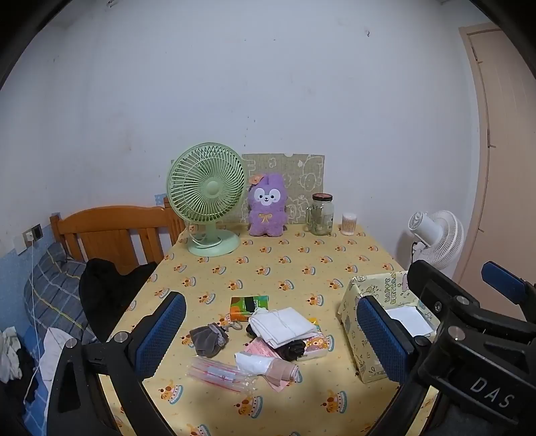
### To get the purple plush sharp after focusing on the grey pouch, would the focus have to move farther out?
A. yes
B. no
A

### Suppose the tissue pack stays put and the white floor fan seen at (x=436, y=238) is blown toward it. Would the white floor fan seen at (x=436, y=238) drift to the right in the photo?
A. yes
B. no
B

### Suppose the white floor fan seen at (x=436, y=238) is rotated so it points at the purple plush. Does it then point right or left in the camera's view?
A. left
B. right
A

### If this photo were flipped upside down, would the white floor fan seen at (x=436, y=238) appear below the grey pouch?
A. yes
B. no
A

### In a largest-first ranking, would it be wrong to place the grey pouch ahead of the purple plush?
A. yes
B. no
A

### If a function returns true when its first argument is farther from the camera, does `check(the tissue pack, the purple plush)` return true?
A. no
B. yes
A

